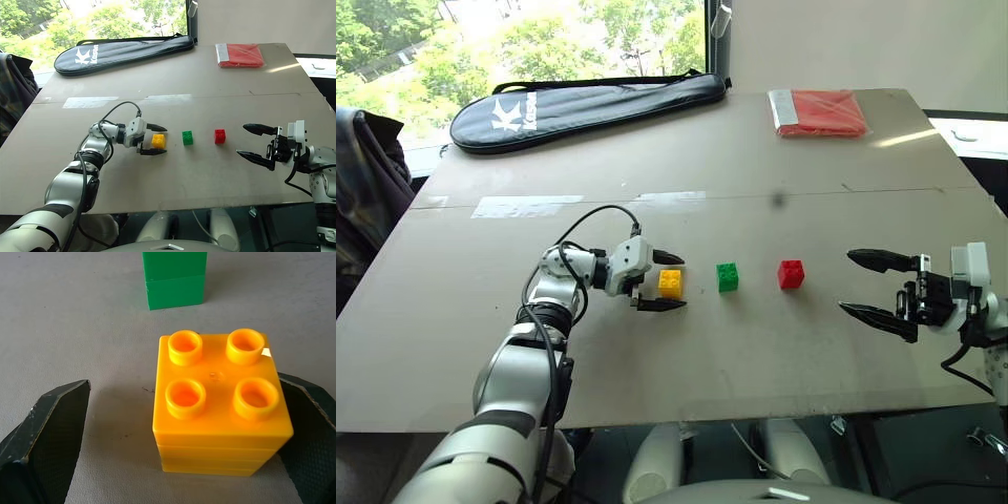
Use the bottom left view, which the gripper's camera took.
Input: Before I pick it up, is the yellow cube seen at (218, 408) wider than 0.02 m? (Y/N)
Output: Y
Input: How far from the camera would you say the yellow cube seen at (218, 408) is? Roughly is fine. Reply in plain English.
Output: Measured from the camera, the yellow cube seen at (218, 408) is 0.06 m away.
